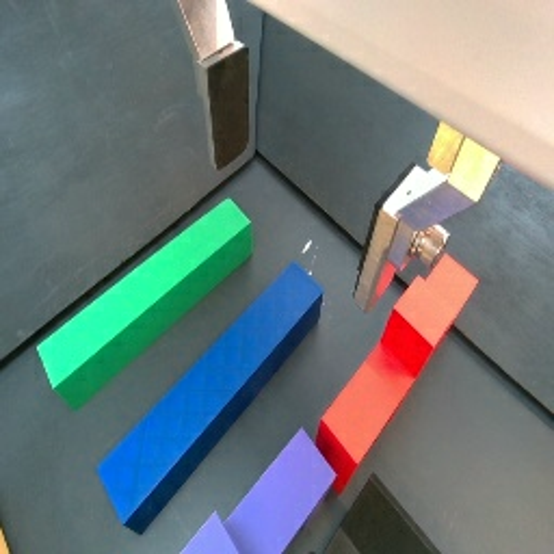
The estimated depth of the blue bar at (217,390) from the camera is 0.256 meters.
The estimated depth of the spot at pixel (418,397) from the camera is 0.294 meters.
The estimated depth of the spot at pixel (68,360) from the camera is 0.267 meters.
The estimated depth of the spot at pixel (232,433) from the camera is 0.278 meters.
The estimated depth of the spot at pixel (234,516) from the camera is 0.190 meters.
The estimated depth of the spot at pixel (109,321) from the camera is 0.283 meters.
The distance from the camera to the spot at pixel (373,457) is 0.270 meters.
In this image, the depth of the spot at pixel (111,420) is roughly 0.282 meters.
